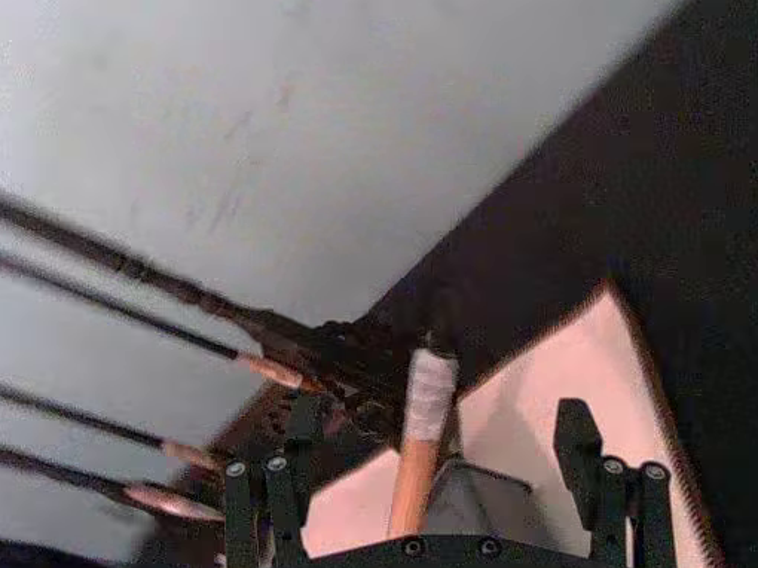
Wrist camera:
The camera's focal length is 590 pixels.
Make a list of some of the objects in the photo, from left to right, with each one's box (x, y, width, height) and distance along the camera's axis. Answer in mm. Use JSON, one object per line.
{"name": "wooden stick with white tape", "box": [388, 349, 70, 189], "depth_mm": 198}
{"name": "gray plastic object", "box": [422, 456, 135, 93], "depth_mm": 250}

